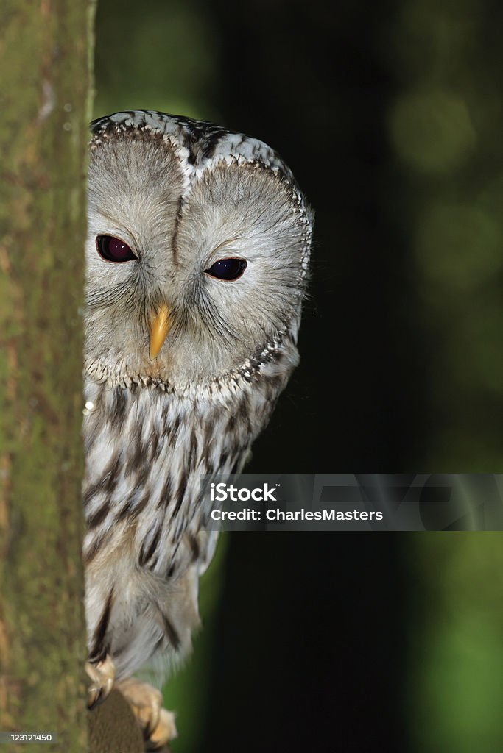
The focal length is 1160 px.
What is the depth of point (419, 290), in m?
0.832
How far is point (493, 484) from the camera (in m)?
0.820
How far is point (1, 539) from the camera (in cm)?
37.0
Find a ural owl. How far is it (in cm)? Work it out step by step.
Location: (174, 368)
Opposite edges: (152, 743), (206, 124)
Size in pixels = sqrt((206 - 152)^2 + (743 - 124)^2) = 621 px
Physical size ≈ 33.0 cm
Distance from the camera = focal length * physical size / size in pixels = 1160 * 33.0 / 621 = 61.6 cm
